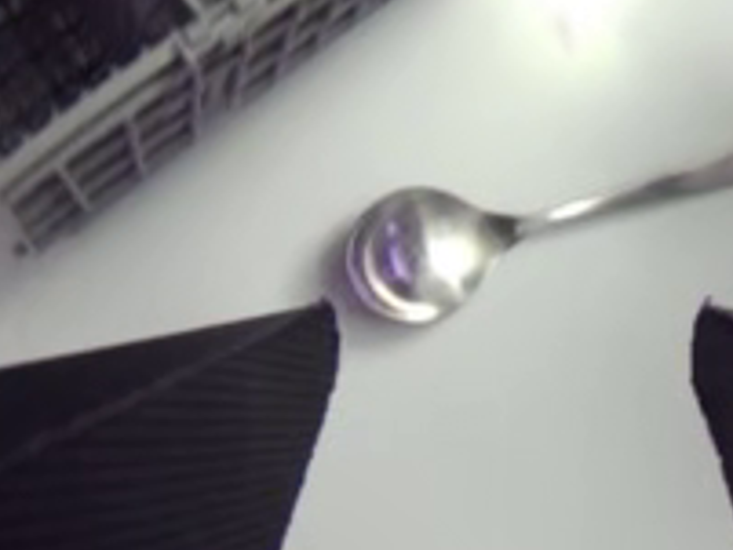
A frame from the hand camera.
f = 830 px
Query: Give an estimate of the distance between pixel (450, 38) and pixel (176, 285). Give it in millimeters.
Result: It's about 131 millimeters.
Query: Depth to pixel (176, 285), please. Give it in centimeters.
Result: 26.5 centimeters, roughly.
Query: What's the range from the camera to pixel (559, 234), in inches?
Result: That's 11.7 inches.
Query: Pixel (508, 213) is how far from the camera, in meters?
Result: Maybe 0.292 meters.
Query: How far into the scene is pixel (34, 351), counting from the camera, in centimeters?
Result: 25.3 centimeters or so.
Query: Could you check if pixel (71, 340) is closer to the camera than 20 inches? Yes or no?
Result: yes
